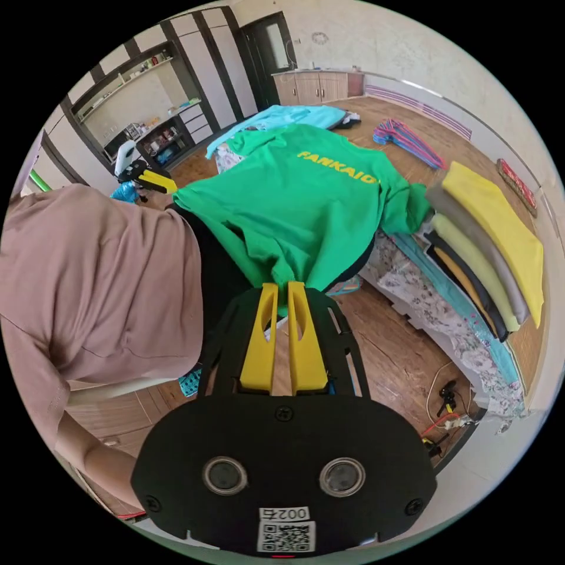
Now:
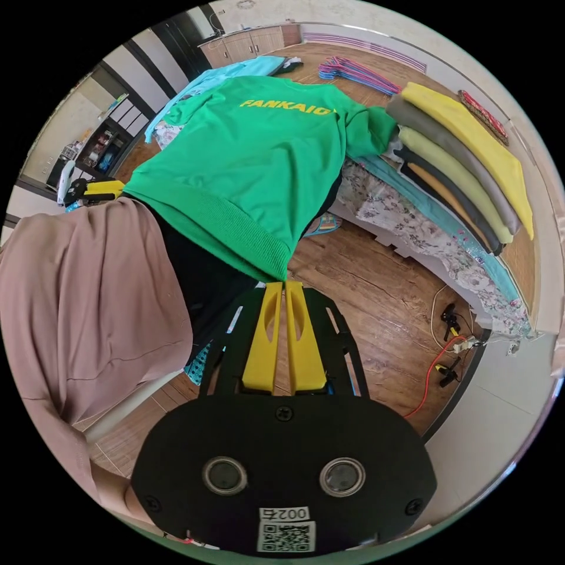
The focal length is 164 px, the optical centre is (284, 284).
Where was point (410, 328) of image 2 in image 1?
[406, 399]
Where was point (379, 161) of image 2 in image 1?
[409, 239]
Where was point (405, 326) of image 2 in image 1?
[401, 395]
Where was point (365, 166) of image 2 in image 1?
[395, 241]
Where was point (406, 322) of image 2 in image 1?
[403, 392]
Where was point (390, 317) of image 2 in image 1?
[389, 384]
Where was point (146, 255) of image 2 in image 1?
[183, 277]
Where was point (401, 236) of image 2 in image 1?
[416, 309]
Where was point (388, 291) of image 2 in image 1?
[393, 359]
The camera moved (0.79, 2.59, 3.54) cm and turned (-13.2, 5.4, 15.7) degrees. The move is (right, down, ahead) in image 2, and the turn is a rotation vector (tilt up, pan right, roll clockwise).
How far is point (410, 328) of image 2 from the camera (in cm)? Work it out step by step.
Match in image 1: (406, 399)
Lens distortion: too large to triangulate
Estimated depth ~ 81.0 cm
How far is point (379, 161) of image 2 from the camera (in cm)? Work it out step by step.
Match in image 1: (409, 239)
Lens distortion: too large to triangulate
Estimated depth ~ 31.7 cm
